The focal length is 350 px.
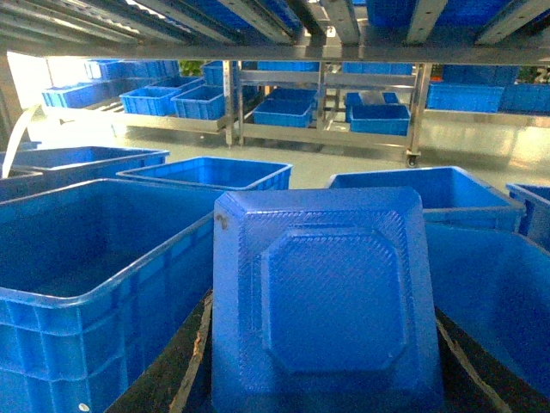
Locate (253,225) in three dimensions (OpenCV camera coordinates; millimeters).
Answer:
(-6, 2, 66)

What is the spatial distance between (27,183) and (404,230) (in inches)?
34.46

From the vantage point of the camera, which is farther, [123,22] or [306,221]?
[123,22]

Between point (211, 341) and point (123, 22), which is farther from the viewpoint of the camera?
point (123, 22)

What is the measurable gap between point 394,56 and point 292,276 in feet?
3.01

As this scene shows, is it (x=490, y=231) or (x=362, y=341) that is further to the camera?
(x=490, y=231)

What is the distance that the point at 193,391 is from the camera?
6.0cm

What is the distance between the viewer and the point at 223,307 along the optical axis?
0.224ft

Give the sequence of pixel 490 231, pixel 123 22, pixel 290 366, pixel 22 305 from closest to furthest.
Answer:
pixel 290 366 < pixel 22 305 < pixel 490 231 < pixel 123 22

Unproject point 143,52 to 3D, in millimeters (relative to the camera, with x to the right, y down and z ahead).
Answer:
(-418, -488, 1028)

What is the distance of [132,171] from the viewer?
0.84 m

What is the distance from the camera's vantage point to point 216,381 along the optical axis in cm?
6.6

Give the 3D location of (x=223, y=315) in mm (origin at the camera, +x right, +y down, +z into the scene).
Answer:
(-12, 20, 68)

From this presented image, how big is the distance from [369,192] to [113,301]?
1.024ft

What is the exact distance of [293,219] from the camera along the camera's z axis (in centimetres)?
6.7

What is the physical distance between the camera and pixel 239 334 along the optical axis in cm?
6.5

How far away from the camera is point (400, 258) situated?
66 millimetres

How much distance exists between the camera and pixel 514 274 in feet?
1.70

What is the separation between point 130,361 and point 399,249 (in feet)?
1.20

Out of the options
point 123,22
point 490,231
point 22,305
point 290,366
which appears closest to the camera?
point 290,366

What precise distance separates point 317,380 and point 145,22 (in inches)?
36.34

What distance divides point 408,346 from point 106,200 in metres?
0.78

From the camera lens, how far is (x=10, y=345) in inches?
11.84
